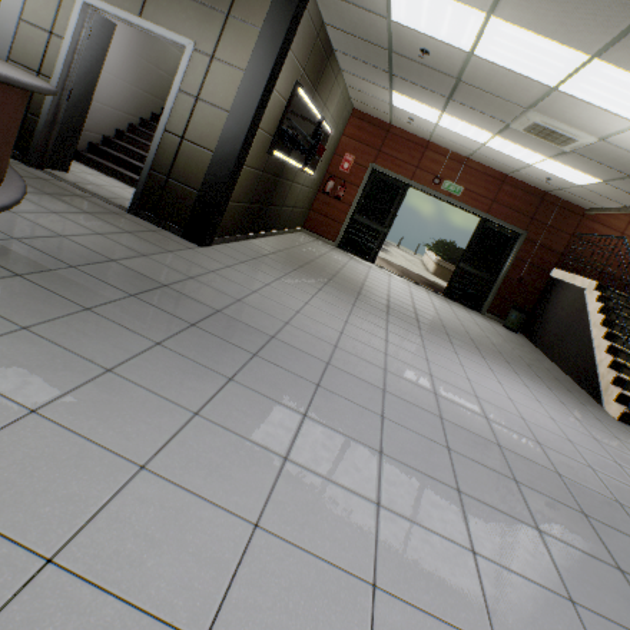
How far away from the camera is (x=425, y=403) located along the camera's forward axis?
3883 millimetres

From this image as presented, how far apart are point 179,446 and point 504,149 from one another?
835 cm

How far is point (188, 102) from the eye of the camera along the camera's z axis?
5.29 metres

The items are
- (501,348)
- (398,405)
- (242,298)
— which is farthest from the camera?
(501,348)

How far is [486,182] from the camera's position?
1061 cm

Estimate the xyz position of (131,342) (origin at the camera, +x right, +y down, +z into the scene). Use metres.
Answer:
(-1.07, 0.15, 2.76)

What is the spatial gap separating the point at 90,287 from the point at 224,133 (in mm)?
2859

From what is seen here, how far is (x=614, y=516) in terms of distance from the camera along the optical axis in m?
3.36

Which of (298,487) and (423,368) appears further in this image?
(423,368)

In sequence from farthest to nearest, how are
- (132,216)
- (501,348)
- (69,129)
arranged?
(501,348) > (69,129) > (132,216)

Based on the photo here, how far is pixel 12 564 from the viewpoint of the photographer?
4.47 feet

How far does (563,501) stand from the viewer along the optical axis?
3.22 m

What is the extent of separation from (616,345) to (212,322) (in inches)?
269

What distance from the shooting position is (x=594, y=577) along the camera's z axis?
252 centimetres

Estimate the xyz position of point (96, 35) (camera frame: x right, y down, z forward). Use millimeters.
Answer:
(-2762, -3565, 5608)

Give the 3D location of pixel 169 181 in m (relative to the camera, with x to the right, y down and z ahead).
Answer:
(-1.77, -1.66, 5.54)

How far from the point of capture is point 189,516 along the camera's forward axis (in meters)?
1.77

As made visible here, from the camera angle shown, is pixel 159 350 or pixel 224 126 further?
pixel 224 126

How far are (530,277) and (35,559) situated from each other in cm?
1139

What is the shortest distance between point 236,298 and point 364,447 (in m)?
2.11

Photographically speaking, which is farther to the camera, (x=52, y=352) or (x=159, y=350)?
(x=159, y=350)

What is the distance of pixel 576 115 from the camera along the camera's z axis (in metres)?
5.23

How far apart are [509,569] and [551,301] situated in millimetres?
9384
